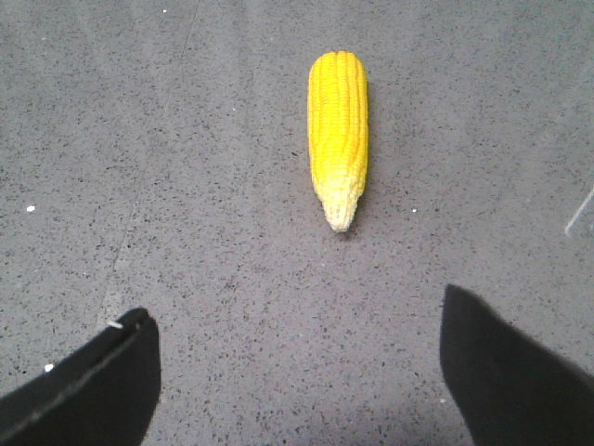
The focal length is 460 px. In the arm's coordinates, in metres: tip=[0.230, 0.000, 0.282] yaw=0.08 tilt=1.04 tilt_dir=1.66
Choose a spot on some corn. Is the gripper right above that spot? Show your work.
Corn: pixel (340, 129)
Where the gripper would land: below the image
Error right in the image ≈ 0.028 m
Error up in the image ≈ 0.216 m
Image right, in the arm's axes = (cos(yaw), sin(yaw)) = (cos(0.08), sin(0.08)) = (0.997, 0.080)
Image up, in the arm's axes = (-sin(yaw), cos(yaw)) = (-0.080, 0.997)
Move = error right · image right + error up · image up = 0.028 · (0.997, 0.080) + 0.216 · (-0.080, 0.997) = (0.011, 0.218) m
Target = tip + move = (0.230, 0.000) + (0.011, 0.218) = (0.241, 0.218) m
Length of the move = √(0.011² + 0.218²) = 0.218 m
Lined up (within 0.02 m)? 0.218 ≥ 0.02, so no
